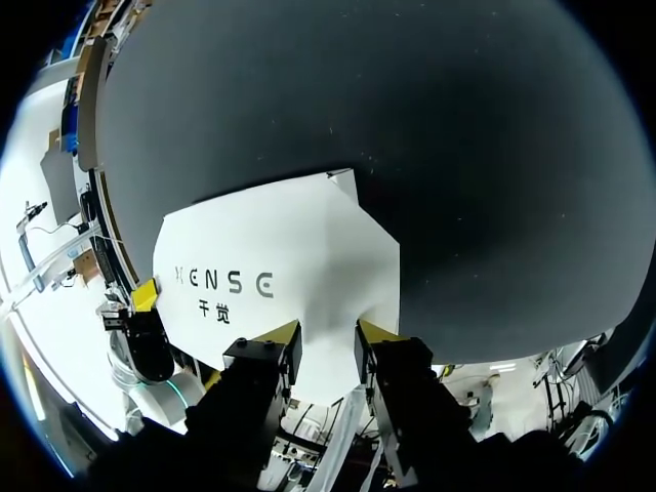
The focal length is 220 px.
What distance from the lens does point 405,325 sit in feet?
0.595

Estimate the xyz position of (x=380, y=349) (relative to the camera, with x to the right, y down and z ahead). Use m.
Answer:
(0.020, 0.041, 0.078)

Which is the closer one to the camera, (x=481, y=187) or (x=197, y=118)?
(x=481, y=187)

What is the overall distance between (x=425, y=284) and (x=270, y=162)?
0.519ft

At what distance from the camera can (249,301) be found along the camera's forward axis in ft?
0.433

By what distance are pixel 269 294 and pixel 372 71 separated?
0.160 meters

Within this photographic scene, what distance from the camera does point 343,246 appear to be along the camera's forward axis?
113 millimetres

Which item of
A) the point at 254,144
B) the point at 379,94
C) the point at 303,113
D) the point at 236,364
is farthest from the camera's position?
the point at 254,144

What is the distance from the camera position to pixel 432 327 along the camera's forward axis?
17.3 cm

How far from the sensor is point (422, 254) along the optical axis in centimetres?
14.9

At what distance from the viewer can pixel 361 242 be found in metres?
0.113

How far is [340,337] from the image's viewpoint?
0.377 ft

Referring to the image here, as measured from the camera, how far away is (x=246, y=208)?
13.1 centimetres

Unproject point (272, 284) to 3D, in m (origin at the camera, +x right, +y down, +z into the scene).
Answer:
(-0.035, 0.023, 0.125)

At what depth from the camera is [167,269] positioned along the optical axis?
6.77 inches

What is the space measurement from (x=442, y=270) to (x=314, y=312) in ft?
0.331

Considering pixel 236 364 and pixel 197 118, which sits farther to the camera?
pixel 197 118

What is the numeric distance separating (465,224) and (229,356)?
0.156 metres

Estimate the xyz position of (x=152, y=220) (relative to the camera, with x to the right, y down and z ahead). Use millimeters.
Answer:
(-308, -45, 277)

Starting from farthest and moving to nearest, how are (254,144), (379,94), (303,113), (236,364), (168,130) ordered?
(168,130), (254,144), (303,113), (379,94), (236,364)

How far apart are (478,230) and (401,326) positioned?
11.0cm

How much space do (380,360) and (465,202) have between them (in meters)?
0.114
